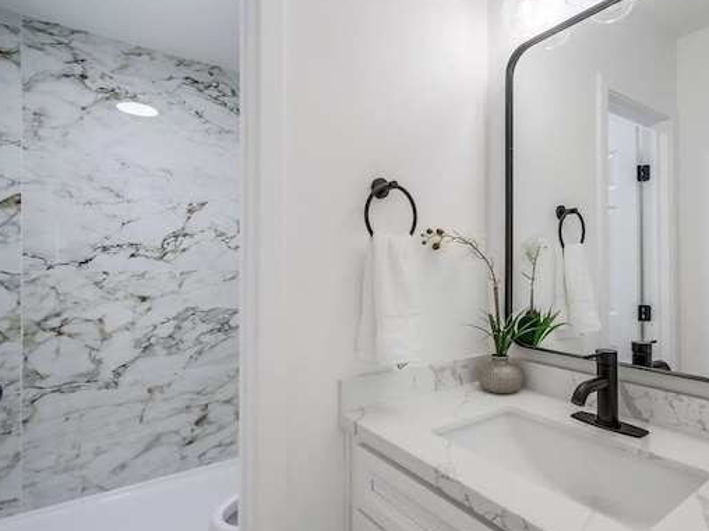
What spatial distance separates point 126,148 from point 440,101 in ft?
5.76

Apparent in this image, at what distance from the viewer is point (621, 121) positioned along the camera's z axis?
1.00 meters

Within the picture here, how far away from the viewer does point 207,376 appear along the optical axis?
239cm

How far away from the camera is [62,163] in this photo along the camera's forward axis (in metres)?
2.07

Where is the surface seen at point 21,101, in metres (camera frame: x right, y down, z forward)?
(-1.54, -0.76, 2.00)

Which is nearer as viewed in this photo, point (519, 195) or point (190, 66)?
point (519, 195)

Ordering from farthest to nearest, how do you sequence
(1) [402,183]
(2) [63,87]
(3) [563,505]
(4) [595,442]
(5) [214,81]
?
(5) [214,81] → (2) [63,87] → (1) [402,183] → (4) [595,442] → (3) [563,505]

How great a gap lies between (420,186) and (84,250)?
1.81 meters

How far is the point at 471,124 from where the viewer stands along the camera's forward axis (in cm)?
129

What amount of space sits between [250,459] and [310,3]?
1133 millimetres

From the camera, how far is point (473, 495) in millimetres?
645

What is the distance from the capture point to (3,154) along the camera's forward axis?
1.96 m

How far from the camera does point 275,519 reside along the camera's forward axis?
3.08 ft

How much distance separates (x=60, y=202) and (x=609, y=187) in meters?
2.36

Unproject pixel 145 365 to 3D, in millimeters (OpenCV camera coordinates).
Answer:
(-1125, 552, 2233)

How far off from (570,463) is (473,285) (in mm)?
583

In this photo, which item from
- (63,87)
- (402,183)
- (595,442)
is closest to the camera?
(595,442)

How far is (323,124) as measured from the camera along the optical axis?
103 centimetres

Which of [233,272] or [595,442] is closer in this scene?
[595,442]

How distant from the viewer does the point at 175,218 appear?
7.59 feet

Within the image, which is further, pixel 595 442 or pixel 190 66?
pixel 190 66

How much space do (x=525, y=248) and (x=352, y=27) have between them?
0.83m

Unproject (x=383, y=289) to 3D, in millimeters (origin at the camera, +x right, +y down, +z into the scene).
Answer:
(78, 62, 1010)
